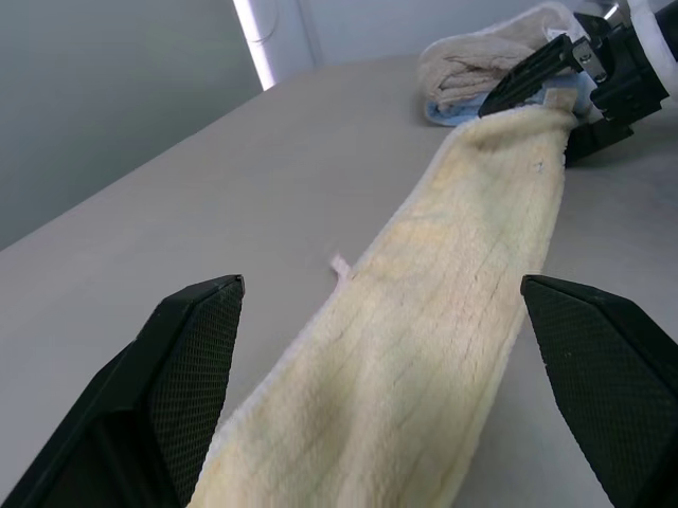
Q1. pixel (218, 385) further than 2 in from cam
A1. Yes.

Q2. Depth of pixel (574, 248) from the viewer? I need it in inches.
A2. That's 9.7 in.

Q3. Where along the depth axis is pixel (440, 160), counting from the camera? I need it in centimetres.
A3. Around 28.6 cm.

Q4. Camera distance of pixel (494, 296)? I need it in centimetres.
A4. About 21.8 cm from the camera.

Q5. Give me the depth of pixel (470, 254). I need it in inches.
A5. About 9.4 in from the camera.

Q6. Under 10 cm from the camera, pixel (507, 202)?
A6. No.

